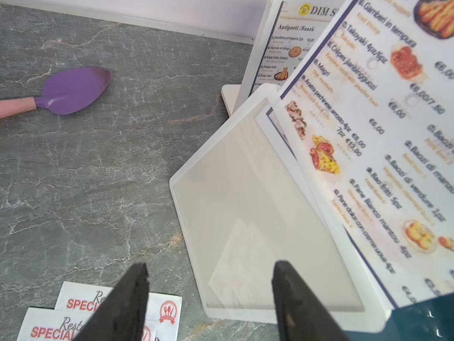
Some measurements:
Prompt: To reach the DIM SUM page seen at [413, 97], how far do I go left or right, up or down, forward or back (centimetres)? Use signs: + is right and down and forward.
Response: [+12, -5, +7]

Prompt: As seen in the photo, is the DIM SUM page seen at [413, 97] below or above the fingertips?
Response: above

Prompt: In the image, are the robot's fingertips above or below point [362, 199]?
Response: below

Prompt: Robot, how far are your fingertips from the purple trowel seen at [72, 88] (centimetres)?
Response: 37

